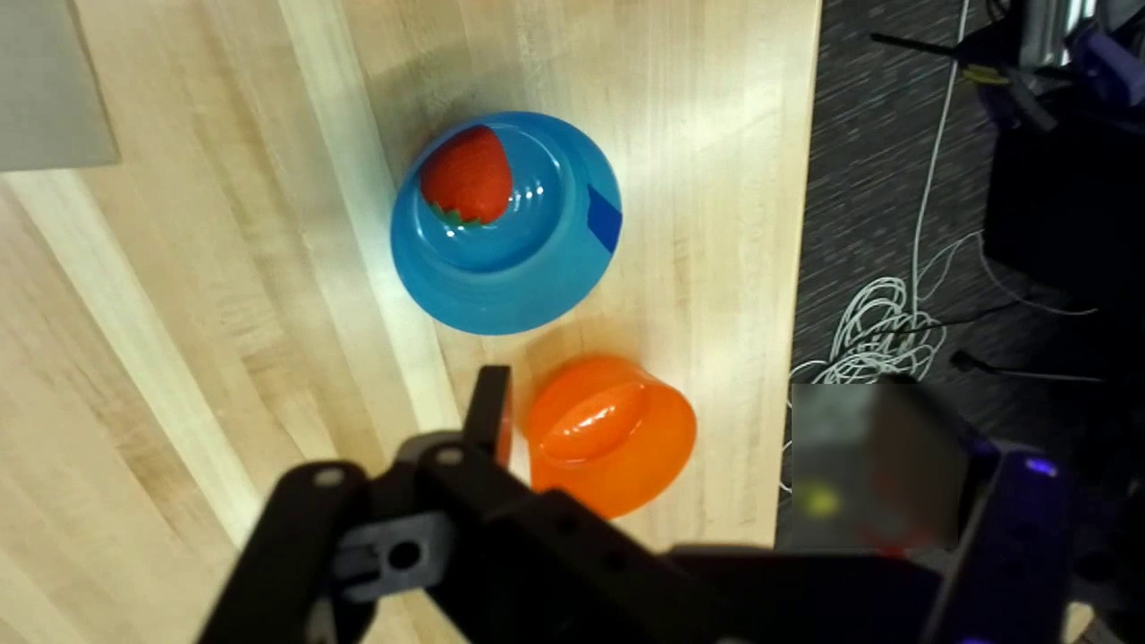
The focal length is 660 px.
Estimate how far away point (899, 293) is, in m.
2.210
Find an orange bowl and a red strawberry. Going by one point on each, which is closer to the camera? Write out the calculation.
Orange bowl: at (610, 426), depth: about 48.2 cm
Red strawberry: at (467, 177), depth: about 31.2 cm
Comparison: 31.2 < 48.2
Closer: red strawberry
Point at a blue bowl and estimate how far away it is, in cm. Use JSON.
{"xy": [498, 275], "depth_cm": 38.7}
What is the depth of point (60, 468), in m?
0.362
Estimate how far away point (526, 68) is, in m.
0.340
